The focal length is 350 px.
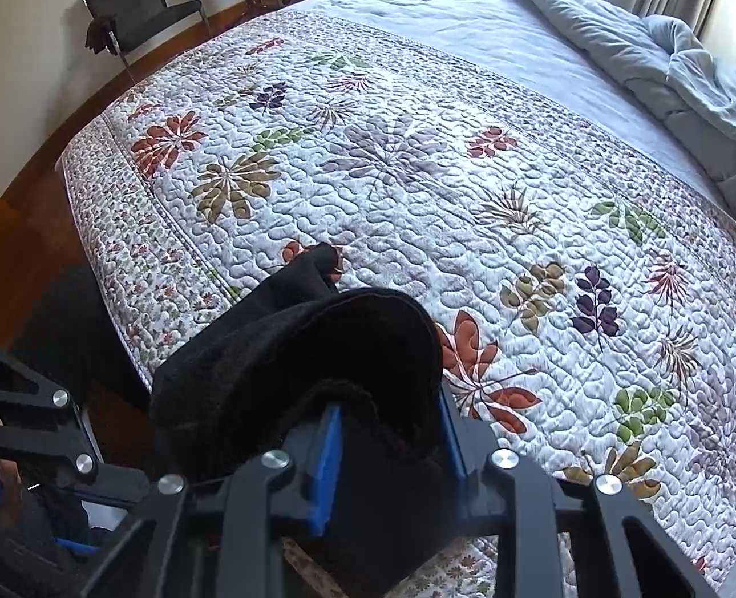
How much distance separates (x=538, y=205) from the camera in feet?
1.306

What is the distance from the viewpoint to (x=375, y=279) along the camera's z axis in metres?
0.368

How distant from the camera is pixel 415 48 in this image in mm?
628

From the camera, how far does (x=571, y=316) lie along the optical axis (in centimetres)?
32.9

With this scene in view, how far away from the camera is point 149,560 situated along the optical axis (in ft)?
0.140

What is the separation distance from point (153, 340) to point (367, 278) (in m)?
0.271

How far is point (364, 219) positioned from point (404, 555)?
353 mm

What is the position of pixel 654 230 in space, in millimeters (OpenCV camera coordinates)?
(403, -102, 368)

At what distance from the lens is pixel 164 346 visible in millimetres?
360

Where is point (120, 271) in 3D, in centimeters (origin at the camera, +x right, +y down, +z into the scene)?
(-35.4, -4.1, 40.7)

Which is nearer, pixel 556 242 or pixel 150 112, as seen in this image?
pixel 556 242

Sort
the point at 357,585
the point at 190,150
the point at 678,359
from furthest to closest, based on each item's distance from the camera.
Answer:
the point at 190,150 → the point at 678,359 → the point at 357,585

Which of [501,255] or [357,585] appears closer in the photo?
[357,585]

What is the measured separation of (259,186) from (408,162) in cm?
20.3

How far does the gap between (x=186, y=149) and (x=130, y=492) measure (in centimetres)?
56.5

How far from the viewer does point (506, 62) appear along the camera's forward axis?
59.8 centimetres

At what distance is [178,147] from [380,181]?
0.371 m

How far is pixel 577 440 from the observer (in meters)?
0.271

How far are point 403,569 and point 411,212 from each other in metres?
0.375

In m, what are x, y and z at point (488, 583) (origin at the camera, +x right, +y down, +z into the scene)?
(0.108, 0.266, 0.232)

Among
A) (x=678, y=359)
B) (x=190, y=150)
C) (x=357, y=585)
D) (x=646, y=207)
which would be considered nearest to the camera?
(x=357, y=585)

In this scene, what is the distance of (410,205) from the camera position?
0.407 metres

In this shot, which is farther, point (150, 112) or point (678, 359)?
point (150, 112)
